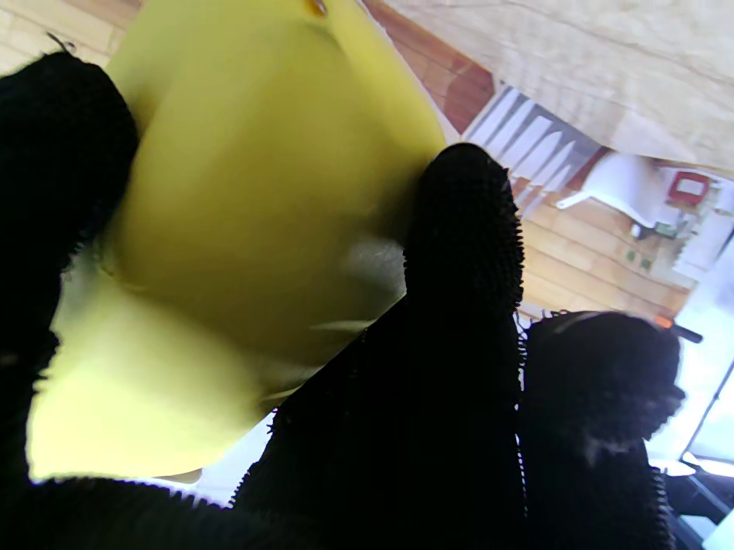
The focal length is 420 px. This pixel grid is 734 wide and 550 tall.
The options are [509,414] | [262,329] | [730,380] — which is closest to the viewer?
[509,414]

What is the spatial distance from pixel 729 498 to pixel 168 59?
3626mm

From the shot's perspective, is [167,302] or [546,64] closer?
[167,302]

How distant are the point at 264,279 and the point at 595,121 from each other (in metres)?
0.431

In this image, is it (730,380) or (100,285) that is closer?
(100,285)

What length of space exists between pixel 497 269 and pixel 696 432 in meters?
2.953

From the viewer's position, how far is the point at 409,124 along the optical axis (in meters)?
0.082

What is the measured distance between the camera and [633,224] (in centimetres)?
52.6

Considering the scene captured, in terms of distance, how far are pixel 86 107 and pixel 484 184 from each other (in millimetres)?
67

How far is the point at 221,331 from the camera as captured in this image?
8.7 cm

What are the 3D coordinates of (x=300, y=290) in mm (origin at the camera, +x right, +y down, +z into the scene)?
(-14, 3, 88)

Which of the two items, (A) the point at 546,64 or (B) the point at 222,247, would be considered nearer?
(B) the point at 222,247

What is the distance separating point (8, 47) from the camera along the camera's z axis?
1.260 ft

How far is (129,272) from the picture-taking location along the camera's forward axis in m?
0.078

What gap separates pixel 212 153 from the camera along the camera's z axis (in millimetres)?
72

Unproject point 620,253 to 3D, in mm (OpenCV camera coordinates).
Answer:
(330, -28, 531)

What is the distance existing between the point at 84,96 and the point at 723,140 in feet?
1.295

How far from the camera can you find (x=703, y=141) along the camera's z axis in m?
0.323

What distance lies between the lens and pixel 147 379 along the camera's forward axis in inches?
3.59

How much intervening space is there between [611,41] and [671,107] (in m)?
0.085

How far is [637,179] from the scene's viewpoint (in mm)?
513

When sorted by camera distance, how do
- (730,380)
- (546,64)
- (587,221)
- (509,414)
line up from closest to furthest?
(509,414), (546,64), (587,221), (730,380)

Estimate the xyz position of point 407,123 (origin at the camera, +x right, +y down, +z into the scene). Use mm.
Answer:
(8, -29, 82)
